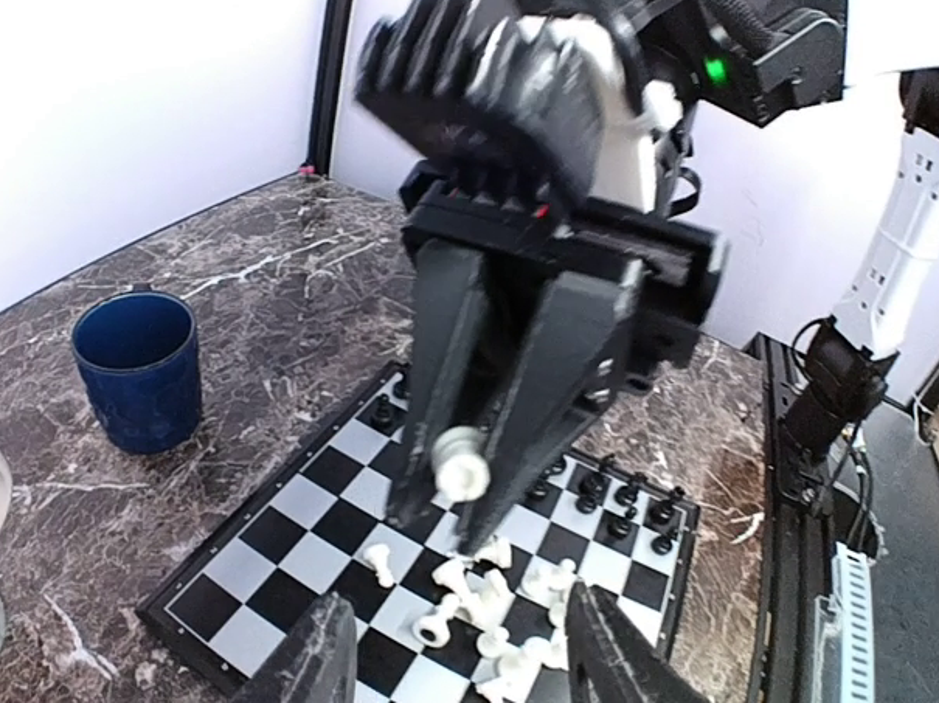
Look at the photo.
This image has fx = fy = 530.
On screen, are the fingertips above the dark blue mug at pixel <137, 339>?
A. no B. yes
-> A.
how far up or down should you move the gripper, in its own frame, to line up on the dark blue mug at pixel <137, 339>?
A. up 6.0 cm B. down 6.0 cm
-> B.
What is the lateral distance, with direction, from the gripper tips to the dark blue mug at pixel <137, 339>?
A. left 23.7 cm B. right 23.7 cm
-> A.
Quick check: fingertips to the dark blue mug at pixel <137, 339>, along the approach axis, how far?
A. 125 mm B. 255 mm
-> B.
